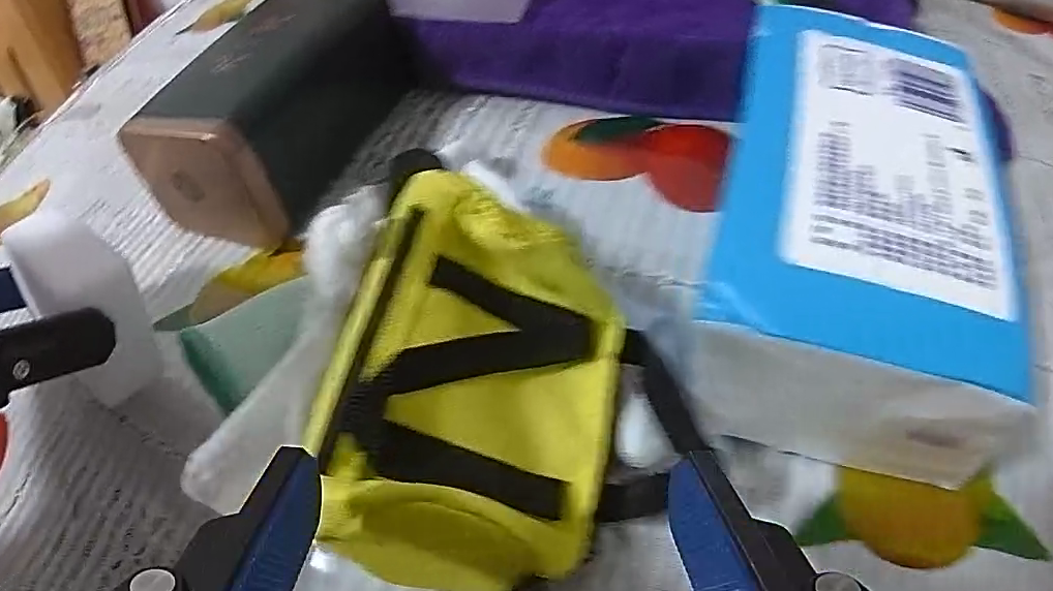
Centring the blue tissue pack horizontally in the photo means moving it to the left.
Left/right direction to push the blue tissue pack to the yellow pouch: left.
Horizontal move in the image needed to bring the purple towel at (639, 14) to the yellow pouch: left.
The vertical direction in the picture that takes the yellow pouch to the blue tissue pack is up.
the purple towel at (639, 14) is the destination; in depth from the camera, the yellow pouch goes farther
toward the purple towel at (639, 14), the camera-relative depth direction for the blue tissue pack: farther
